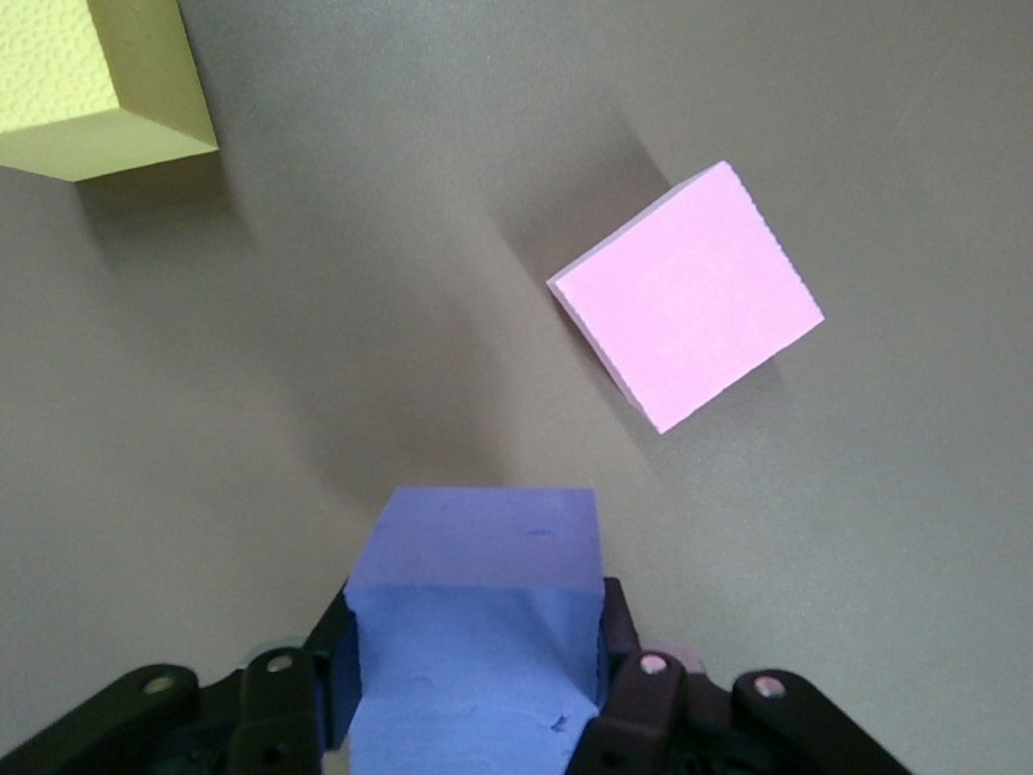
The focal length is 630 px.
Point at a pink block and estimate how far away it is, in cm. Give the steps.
Pixel: (686, 294)
Edges: (634, 219), (744, 375)
Apparent size = √((744 - 634)² + (375 - 219)²) = 191 px
Physical size ≈ 6.0 cm
Distance = focal length × physical size / apparent size = 630 × 6.0 / 191 = 19.8 cm
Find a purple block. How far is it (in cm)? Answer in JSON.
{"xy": [475, 622], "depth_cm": 13.5}
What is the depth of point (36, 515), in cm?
26.7
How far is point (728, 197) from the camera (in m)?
0.189
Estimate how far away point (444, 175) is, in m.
0.243
